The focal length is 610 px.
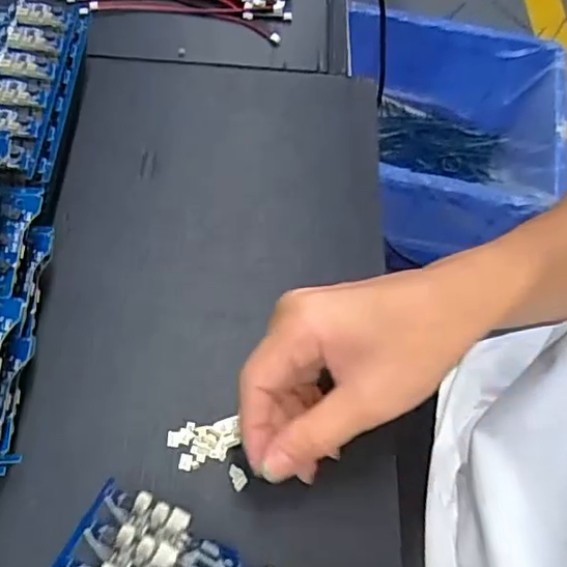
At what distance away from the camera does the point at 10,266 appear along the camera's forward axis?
291mm

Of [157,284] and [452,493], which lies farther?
[452,493]

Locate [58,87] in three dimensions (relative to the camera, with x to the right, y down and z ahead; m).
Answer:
(-0.153, -0.133, 0.382)

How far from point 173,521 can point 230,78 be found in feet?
1.079

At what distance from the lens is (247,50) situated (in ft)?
1.581

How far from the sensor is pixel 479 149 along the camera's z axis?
53.26 inches

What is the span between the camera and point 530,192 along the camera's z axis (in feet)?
3.530

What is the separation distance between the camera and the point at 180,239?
0.398m

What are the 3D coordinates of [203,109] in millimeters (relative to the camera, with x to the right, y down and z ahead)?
(-64, -135, 451)

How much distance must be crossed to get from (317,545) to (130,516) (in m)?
0.129

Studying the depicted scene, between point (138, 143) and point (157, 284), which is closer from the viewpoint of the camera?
point (157, 284)

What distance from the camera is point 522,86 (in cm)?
127.9

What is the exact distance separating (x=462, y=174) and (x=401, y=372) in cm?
113.8

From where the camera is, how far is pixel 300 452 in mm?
281

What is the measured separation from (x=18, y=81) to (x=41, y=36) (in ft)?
0.151

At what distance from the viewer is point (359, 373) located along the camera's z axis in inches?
10.88

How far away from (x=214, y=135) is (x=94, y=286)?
151 mm

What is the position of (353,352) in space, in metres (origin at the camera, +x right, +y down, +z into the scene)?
(0.028, 0.029, 0.278)

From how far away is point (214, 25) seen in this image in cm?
49.3

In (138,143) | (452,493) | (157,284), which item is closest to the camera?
(157,284)

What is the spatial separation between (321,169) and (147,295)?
0.160 metres

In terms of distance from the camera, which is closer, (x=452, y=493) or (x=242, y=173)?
(x=242, y=173)

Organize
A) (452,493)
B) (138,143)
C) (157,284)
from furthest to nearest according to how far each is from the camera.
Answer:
(452,493), (138,143), (157,284)
